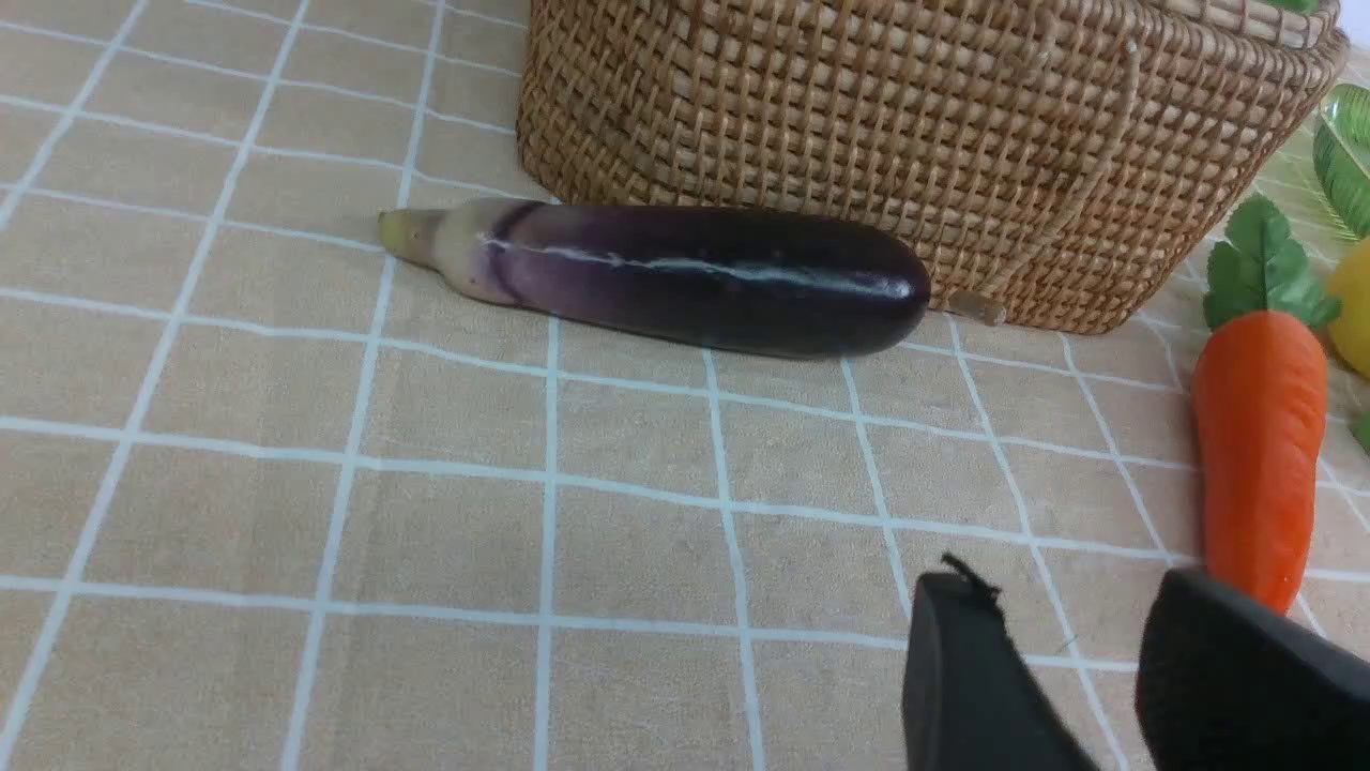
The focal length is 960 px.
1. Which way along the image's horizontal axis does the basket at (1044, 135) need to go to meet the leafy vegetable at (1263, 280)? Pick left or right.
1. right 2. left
1
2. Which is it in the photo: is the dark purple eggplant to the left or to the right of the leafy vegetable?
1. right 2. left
2
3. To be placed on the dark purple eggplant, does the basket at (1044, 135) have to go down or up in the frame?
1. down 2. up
1
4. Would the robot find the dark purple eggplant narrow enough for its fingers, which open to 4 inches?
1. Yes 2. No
1
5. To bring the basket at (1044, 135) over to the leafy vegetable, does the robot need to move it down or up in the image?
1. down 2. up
1
